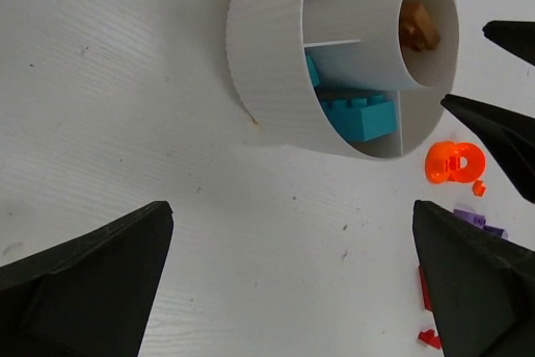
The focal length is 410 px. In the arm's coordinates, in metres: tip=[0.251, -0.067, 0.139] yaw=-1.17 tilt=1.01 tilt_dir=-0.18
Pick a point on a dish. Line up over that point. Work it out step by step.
Dish: at (270, 44)
Where the gripper would land: (154, 175)
Error right in the picture ≈ 0.036 m
Error up in the picture ≈ 0.073 m
Picture right, in the arm's axes = (cos(yaw), sin(yaw)) = (cos(-1.17), sin(-1.17)) = (0.390, -0.921)
Picture up, in the arm's axes = (-sin(yaw), cos(yaw)) = (0.921, 0.390)
Move = error right × picture right + error up × picture up = 0.036 × (0.390, -0.921) + 0.073 × (0.921, 0.390) = (0.081, -0.005) m
Goal = tip + move = (0.251, -0.067) + (0.081, -0.005) = (0.332, -0.072) m
Length of the move = √(0.081² + (-0.005)²) = 0.081 m
Already lined up (within 0.02 m)? 0.081 ≥ 0.02, so no
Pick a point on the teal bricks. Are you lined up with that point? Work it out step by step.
Teal bricks: at (355, 113)
Where the gripper would land: (154, 175)
Error right in the picture ≈ 0.085 m
Error up in the picture ≈ 0.037 m
Picture right, in the arm's axes = (cos(yaw), sin(yaw)) = (cos(-1.17), sin(-1.17)) = (0.390, -0.921)
Picture up, in the arm's axes = (-sin(yaw), cos(yaw)) = (0.921, 0.390)
Move = error right × picture right + error up × picture up = 0.085 × (0.390, -0.921) + 0.037 × (0.921, 0.390) = (0.067, -0.064) m
Goal = tip + move = (0.251, -0.067) + (0.067, -0.064) = (0.318, -0.131) m
Length of the move = √(0.067² + (-0.064)²) = 0.093 m
Lined up (within 0.02 m)? 0.093 ≥ 0.02, so no
